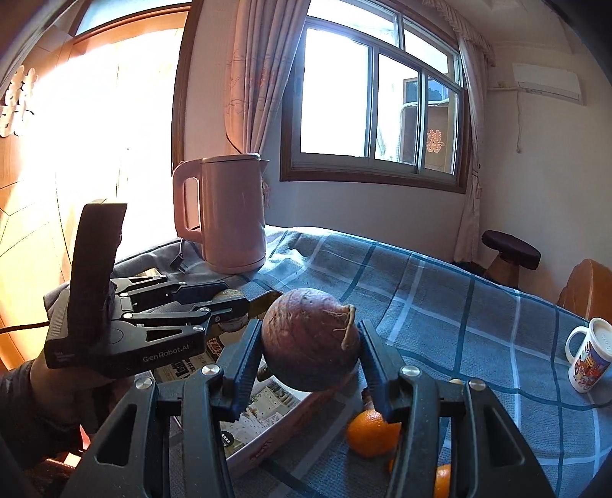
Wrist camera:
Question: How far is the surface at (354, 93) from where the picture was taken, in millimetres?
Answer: 1187

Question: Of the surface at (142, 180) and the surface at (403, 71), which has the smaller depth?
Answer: surface at (142, 180)

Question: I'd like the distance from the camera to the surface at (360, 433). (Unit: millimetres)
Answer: 151

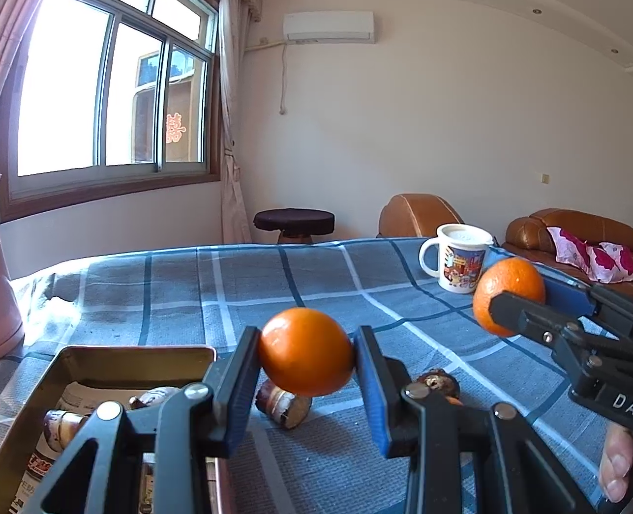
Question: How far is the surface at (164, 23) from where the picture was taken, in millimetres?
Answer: 1278

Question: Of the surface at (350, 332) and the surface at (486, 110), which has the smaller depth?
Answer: surface at (350, 332)

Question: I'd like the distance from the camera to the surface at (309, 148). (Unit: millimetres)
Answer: 2469

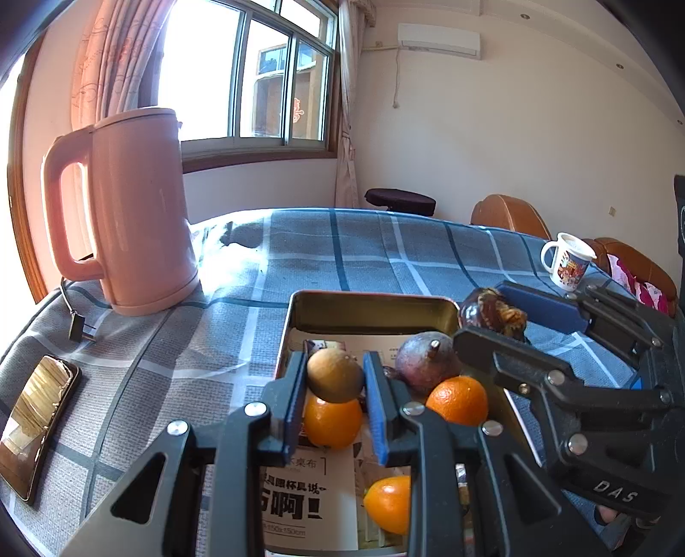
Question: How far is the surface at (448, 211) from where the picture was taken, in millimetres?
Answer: 2294

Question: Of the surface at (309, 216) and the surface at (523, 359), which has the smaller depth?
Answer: surface at (523, 359)

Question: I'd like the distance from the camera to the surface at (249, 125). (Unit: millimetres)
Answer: 1284

